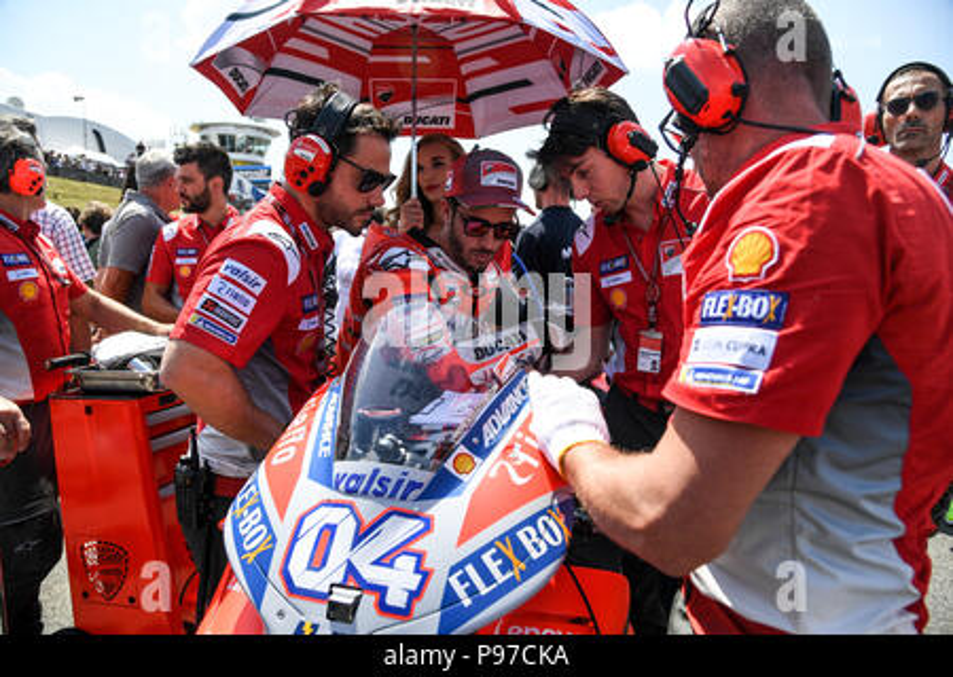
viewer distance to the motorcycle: 1.13 m
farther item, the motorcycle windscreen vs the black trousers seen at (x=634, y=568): The black trousers
